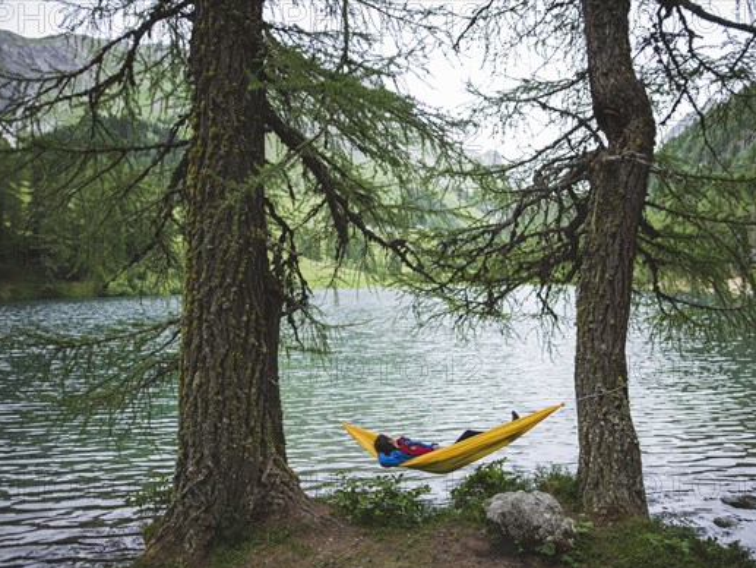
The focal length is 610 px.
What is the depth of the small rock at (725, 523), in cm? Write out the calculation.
Opposite edges: (712, 522), (738, 522)
Real span ≈ 33.1 cm
Apparent span = 738 - 712 = 26 px
Distance from the camera = focal length × real span / apparent span = 610 × 33.1 / 26 = 776.6 cm
